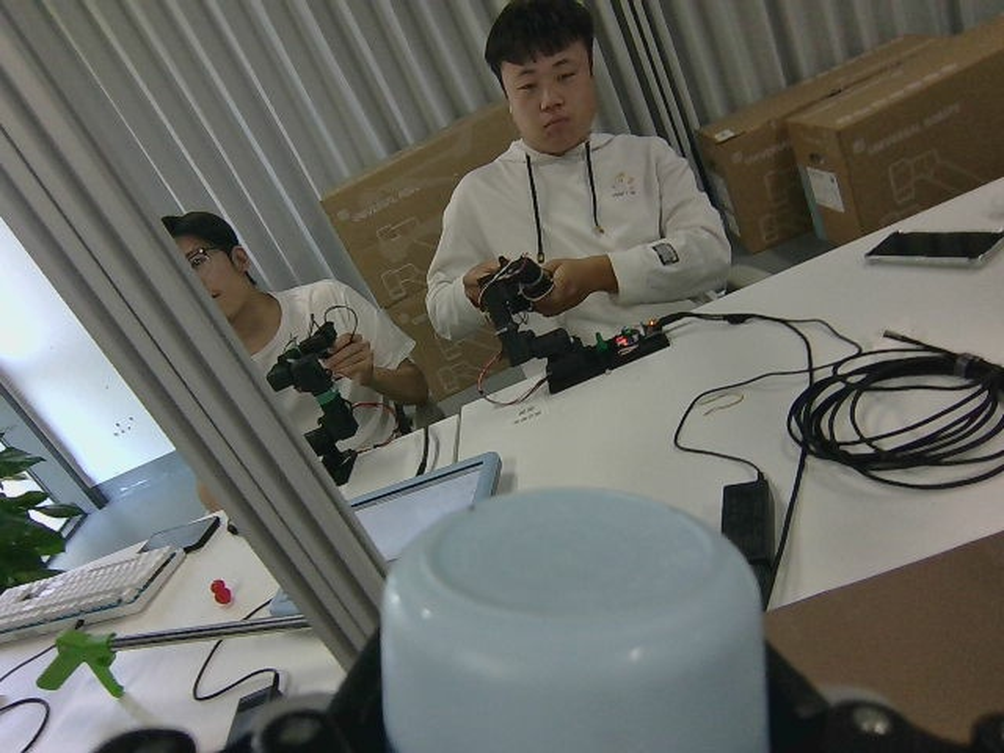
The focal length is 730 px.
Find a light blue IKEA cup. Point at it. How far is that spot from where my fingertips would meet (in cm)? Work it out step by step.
Where the fingertips would meet: at (558, 639), depth ≈ 16.0 cm
Light blue IKEA cup: at (576, 620), depth ≈ 10.3 cm
Ahead = object depth - fingertip depth = 10.3 - 16.0 = -5.7 cm
Right of the fingertips ≈ -0.2 cm
Down from the fingertips ≈ -2.3 cm
Distance = sqrt(ahead^2 + right^2 + down^2) = sqrt((-5.7)^2 + (-0.2)^2 + (-2.3)^2) = 6.1 cm
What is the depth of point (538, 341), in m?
1.140
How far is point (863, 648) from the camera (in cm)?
48.3
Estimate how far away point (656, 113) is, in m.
3.168
